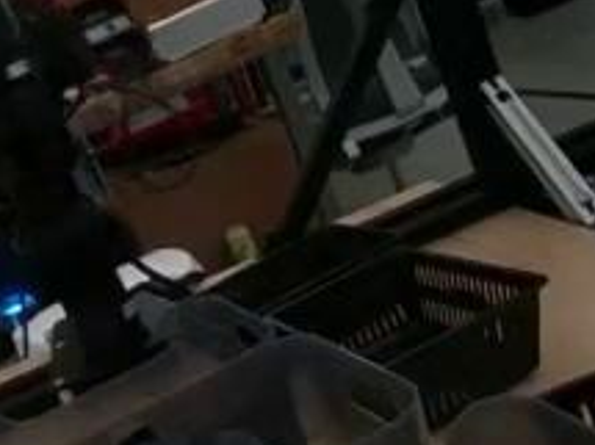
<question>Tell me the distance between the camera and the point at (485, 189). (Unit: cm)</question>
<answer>86.5 cm.</answer>
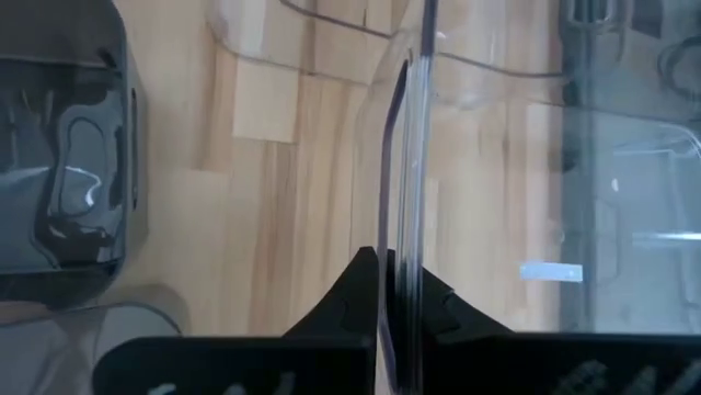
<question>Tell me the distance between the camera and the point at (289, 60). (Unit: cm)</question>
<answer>25.6 cm.</answer>
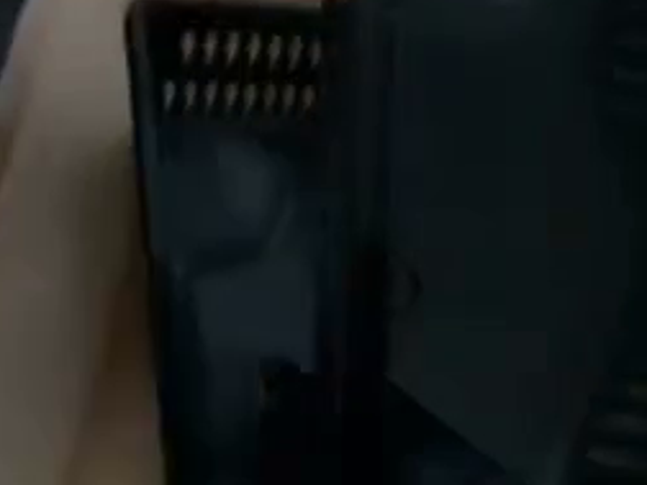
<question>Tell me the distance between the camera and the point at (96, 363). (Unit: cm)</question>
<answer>25.5 cm.</answer>
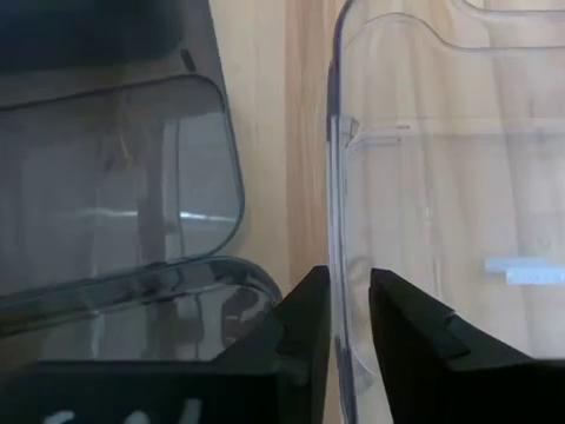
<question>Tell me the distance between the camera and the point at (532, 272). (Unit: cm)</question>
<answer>21.4 cm.</answer>
